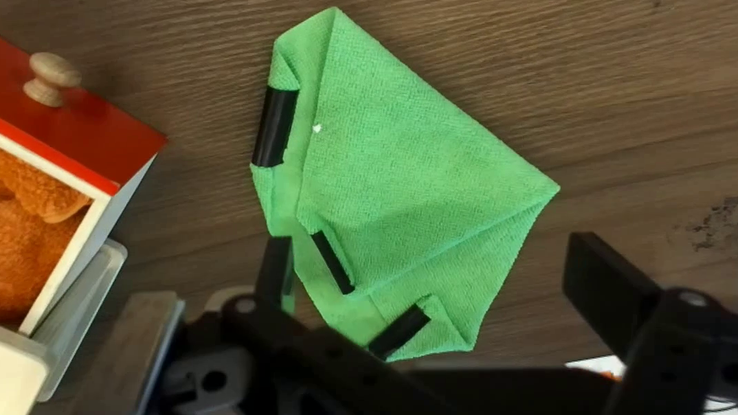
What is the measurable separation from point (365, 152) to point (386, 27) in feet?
0.234

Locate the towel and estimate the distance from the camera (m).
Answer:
(409, 149), 0.297 m

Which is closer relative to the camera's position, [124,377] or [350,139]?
[124,377]

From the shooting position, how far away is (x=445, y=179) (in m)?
0.305

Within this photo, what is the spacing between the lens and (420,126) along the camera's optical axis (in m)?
0.290

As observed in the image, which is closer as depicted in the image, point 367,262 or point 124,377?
point 124,377

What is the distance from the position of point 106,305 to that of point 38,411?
12.2cm

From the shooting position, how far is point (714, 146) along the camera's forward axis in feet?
1.040

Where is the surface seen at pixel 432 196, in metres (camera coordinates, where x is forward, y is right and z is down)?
(0.307, 0.038, -0.007)

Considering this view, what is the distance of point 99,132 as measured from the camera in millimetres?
254

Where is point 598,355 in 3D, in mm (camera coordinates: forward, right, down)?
(382, 169, 109)

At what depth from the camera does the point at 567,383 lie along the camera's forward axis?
0.094 m

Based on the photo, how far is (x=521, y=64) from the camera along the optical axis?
0.291 metres

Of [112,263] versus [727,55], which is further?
[112,263]

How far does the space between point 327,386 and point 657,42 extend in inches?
11.49

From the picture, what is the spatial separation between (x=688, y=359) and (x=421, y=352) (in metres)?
0.253

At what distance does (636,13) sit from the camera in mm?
282

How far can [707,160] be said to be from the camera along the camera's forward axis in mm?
321
